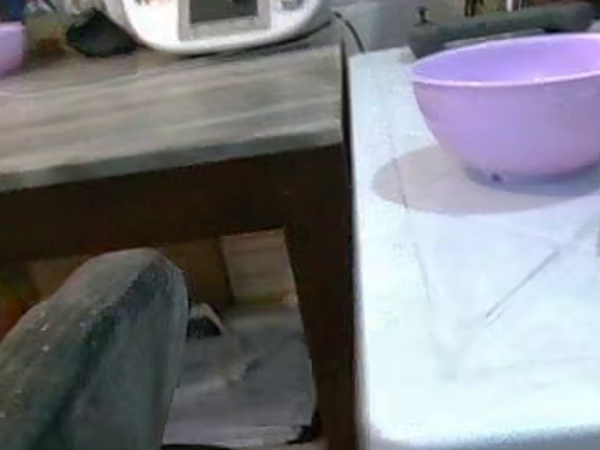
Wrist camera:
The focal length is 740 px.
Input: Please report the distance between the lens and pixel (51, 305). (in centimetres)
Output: 8.2 centimetres
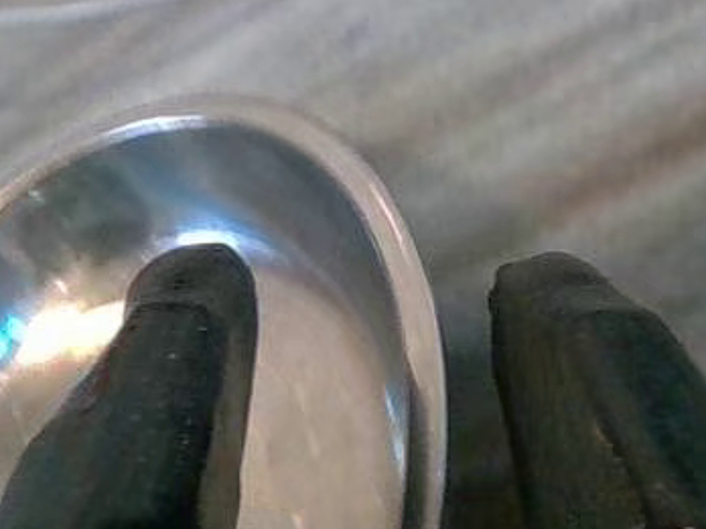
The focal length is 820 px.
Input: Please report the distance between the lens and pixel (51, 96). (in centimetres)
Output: 25.0 centimetres
